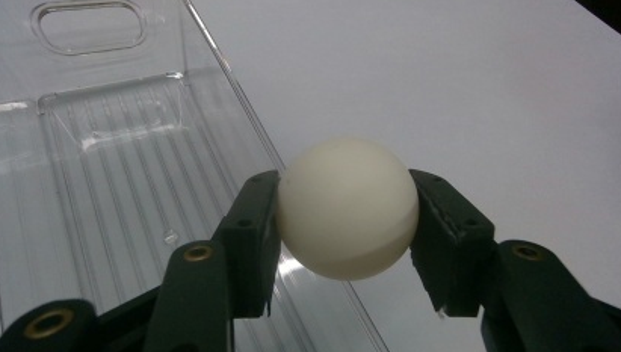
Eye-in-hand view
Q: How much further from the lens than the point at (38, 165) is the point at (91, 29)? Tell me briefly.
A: About 6.0cm.
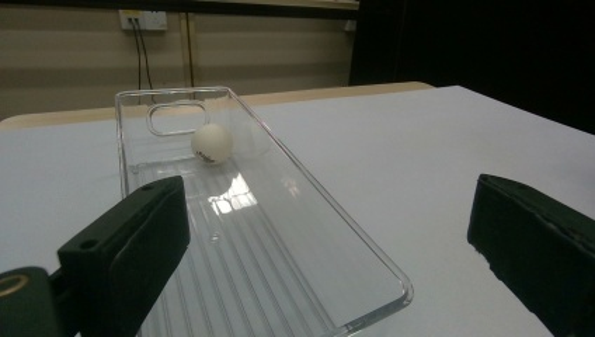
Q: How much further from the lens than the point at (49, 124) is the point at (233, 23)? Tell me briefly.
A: About 107.6cm.
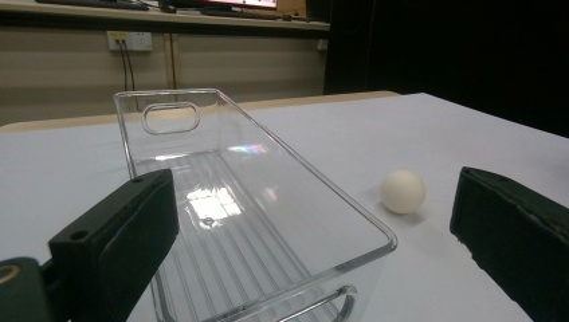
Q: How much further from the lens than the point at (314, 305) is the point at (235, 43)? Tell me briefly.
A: About 145.8cm.
